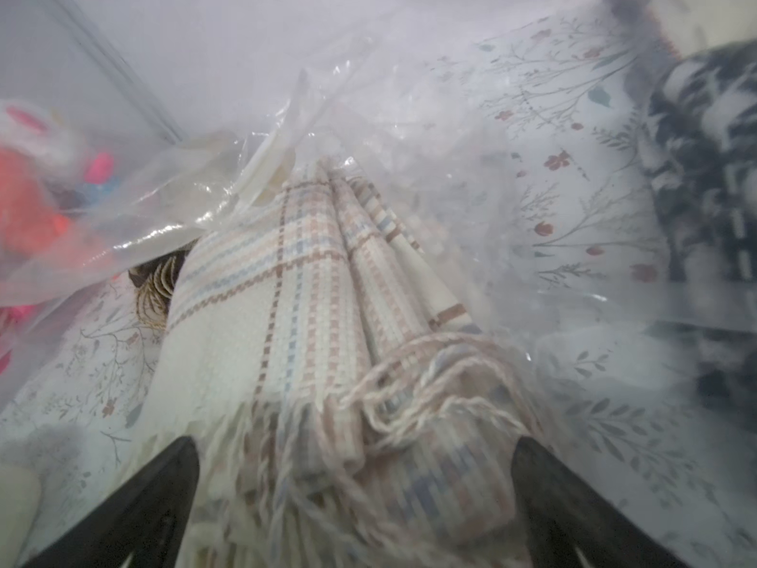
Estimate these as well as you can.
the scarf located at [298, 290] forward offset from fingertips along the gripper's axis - 9.1 centimetres.
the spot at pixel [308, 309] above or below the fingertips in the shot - Above.
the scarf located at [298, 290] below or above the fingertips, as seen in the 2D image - Above.
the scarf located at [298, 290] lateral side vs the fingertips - Left.
